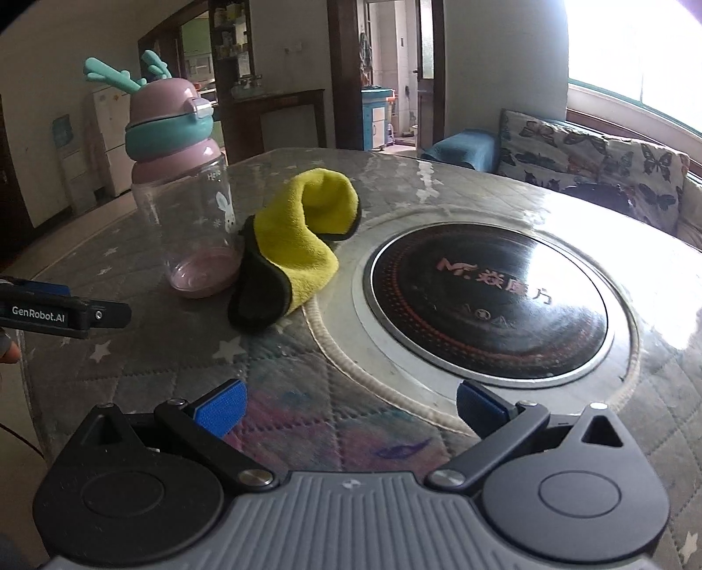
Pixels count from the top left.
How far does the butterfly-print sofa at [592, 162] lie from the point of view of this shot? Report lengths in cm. 130 centimeters
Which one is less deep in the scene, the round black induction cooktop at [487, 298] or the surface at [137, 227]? The round black induction cooktop at [487, 298]
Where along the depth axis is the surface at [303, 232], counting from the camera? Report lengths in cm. 26 centimeters
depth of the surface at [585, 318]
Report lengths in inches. 10 inches
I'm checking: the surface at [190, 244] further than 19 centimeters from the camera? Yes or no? Yes
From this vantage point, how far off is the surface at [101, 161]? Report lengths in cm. 333 centimeters
